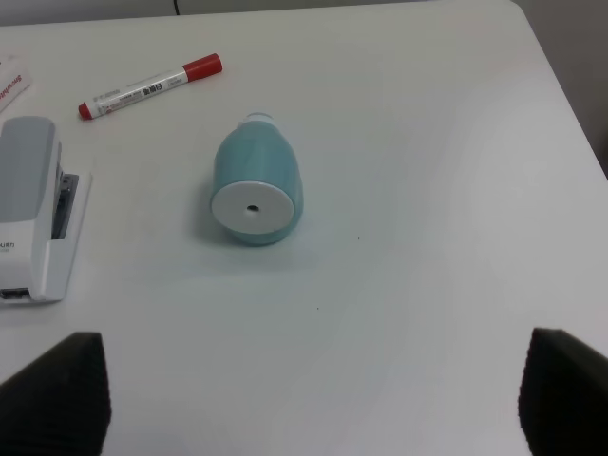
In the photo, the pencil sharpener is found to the left of the gripper.
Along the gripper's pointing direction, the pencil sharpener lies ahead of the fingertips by 273 millimetres.
